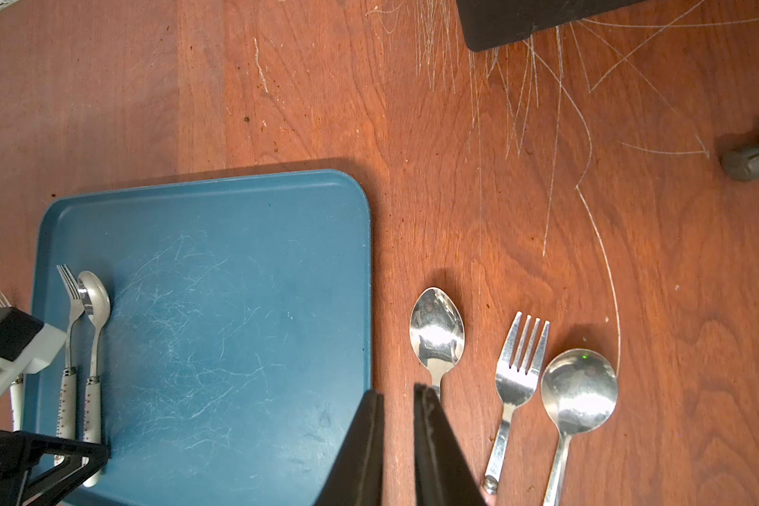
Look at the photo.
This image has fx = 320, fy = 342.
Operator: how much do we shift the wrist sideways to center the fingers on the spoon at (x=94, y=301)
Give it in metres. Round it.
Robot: left by 0.29 m
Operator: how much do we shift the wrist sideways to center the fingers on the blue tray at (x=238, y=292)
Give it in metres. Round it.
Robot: left by 0.14 m
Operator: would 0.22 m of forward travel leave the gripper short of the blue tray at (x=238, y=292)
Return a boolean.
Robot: false
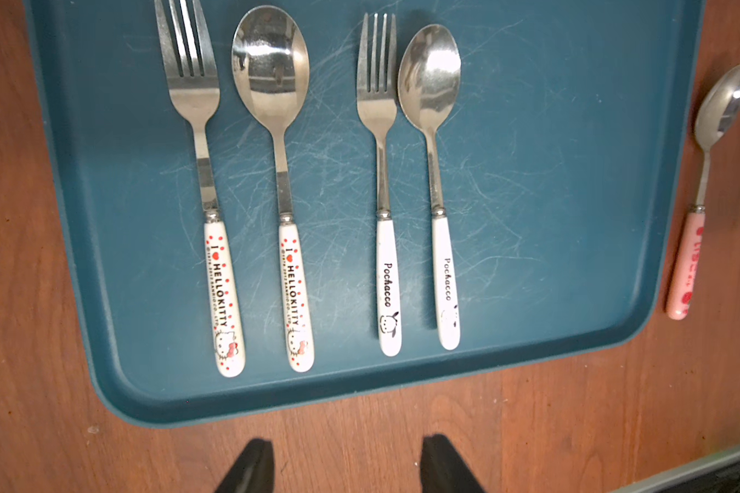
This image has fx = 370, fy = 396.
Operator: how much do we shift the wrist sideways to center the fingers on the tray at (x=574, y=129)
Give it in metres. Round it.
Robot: right by 0.15 m
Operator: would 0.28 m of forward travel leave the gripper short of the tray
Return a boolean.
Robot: false
